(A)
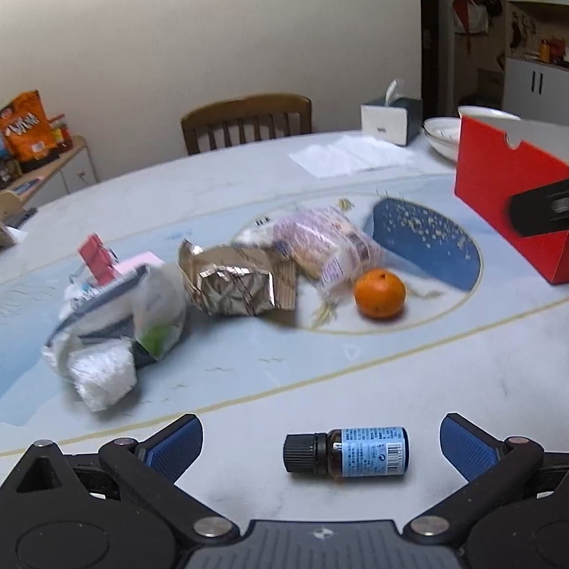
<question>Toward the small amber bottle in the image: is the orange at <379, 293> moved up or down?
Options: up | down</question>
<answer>down</answer>
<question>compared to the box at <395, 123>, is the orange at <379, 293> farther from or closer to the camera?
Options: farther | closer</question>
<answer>closer</answer>
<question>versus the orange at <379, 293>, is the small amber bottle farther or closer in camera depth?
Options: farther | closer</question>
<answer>closer</answer>
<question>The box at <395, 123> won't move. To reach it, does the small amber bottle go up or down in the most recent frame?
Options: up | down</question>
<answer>up</answer>
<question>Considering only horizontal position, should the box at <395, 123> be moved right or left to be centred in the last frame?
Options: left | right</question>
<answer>left</answer>
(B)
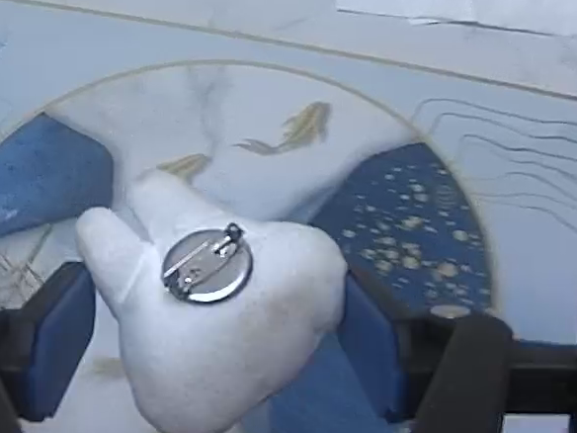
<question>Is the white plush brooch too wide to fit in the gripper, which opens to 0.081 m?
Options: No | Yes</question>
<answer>No</answer>
